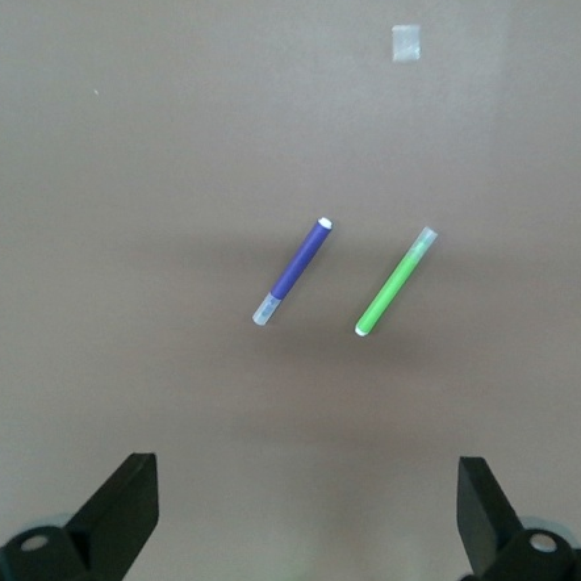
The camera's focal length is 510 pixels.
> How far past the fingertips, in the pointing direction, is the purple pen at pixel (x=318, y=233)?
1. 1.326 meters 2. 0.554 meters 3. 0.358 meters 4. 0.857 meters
3
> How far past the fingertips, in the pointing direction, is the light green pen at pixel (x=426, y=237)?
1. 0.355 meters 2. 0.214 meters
1
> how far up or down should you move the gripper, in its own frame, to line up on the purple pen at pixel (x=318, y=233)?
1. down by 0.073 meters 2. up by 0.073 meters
2
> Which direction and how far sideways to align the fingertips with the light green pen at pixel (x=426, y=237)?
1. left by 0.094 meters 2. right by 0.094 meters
2
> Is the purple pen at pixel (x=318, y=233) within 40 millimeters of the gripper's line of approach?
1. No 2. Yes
1
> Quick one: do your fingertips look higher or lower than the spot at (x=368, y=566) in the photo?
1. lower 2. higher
2
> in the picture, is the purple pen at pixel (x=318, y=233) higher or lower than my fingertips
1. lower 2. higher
2
